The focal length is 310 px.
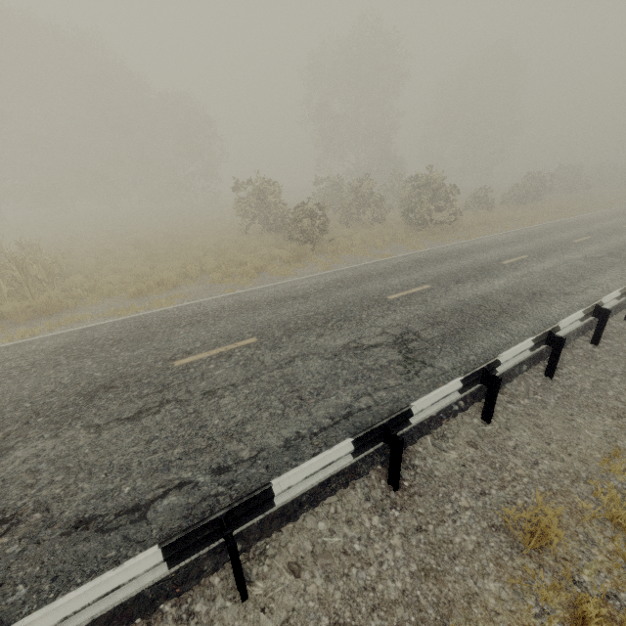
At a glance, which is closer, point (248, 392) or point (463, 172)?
point (248, 392)

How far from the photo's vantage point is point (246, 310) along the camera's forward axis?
28.5ft

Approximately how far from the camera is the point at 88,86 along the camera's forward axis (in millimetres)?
28719

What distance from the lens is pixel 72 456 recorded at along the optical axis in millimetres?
4297

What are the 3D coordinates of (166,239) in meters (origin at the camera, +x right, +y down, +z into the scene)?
(-9.61, -4.85, 20.56)

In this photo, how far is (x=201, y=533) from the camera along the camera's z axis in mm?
2762

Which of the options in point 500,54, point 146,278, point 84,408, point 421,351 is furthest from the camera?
point 500,54

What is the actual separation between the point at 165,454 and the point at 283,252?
11.6 meters

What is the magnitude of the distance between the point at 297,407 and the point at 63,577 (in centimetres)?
316

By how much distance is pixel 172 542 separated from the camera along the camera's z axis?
2676mm

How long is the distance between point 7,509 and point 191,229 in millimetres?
20693

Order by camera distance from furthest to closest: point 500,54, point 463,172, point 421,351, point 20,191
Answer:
point 463,172, point 500,54, point 20,191, point 421,351

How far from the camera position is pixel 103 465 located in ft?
13.7

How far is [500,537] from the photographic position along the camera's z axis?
3.41 metres

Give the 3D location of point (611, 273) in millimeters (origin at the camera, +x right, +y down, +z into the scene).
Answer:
(10017, -1328, 10492)

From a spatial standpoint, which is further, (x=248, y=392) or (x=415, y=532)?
(x=248, y=392)

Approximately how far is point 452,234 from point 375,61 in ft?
89.3

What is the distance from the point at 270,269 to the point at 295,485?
10.4m

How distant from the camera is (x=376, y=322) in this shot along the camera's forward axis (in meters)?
7.67
